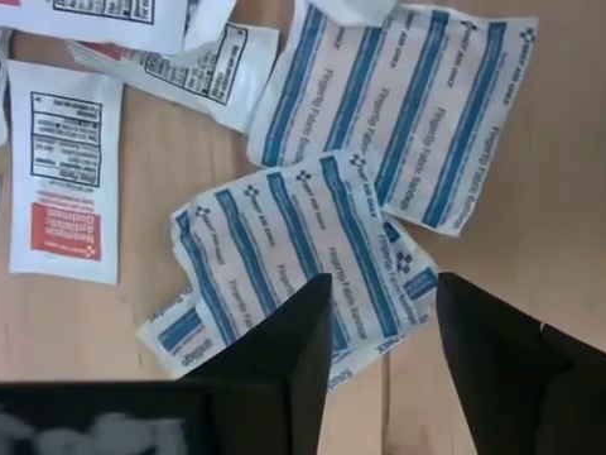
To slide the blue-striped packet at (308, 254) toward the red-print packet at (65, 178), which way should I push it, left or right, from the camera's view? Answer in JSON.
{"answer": "left"}
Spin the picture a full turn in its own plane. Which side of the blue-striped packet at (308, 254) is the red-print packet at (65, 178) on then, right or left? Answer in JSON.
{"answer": "left"}
